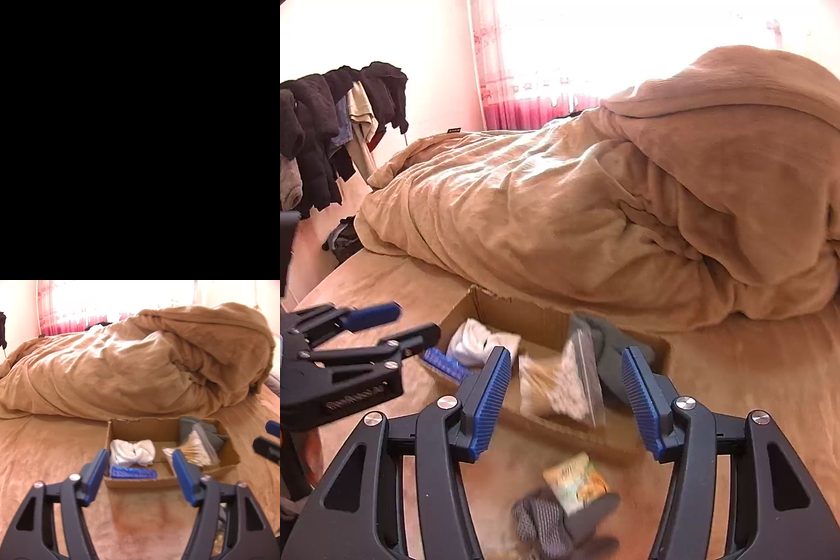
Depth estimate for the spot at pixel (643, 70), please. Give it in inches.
~67.3 inches
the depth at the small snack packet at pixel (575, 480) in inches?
~7.3 inches
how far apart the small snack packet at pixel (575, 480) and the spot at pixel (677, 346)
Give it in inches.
~8.5 inches
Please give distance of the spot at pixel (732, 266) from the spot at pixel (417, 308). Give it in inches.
~19.3 inches
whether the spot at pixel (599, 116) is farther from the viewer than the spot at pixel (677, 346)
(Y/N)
Y
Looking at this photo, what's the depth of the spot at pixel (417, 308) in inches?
~16.5 inches
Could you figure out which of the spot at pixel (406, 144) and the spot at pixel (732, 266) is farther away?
the spot at pixel (406, 144)
